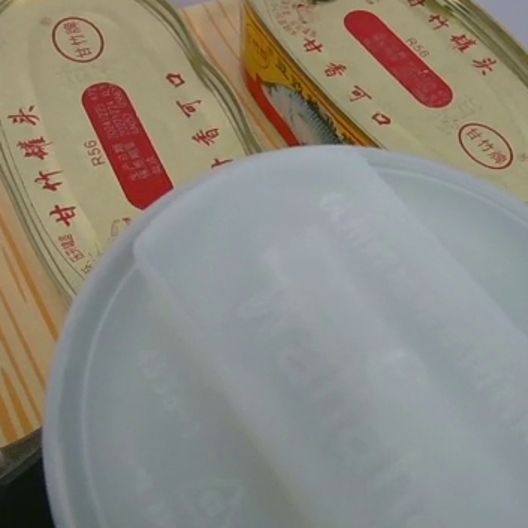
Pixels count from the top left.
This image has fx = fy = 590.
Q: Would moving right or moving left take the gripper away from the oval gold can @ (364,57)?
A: left
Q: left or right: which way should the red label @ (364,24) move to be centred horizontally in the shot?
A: left
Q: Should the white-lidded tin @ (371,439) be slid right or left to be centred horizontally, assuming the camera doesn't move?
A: left
